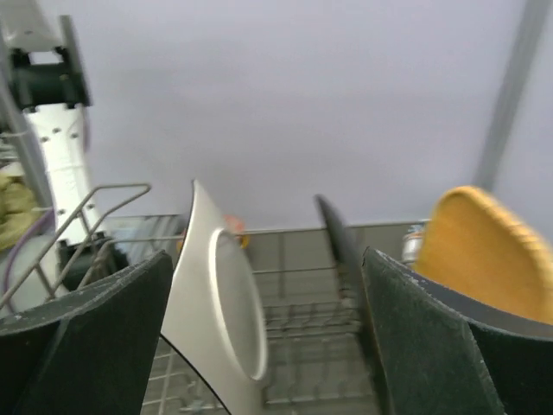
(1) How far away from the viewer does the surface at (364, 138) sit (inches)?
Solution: 29.2
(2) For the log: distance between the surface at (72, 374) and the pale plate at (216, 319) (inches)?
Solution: 8.1
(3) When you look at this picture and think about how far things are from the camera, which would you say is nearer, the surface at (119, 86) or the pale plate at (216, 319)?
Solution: pale plate at (216, 319)
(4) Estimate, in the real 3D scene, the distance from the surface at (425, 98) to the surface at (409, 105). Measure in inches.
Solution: 1.3
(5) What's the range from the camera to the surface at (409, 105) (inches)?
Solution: 27.9
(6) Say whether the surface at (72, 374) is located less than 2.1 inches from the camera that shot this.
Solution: No.
